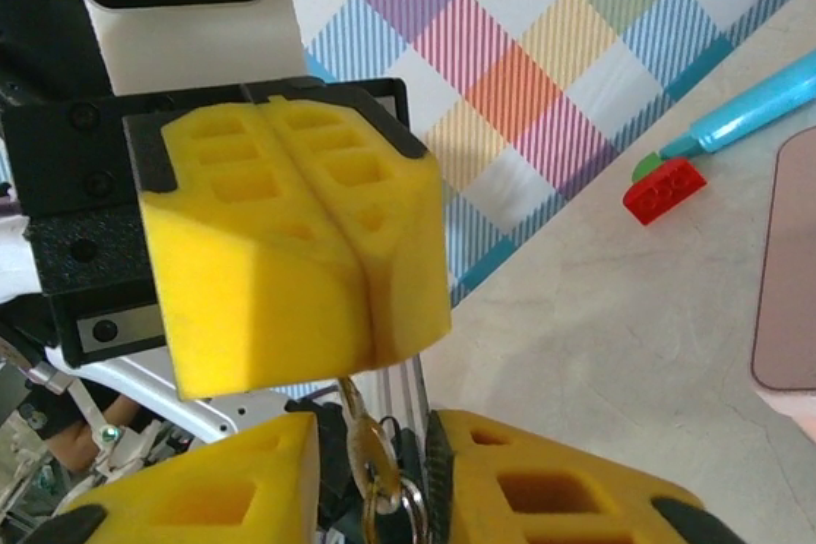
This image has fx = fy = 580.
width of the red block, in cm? 3.9
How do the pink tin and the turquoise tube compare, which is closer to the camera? pink tin
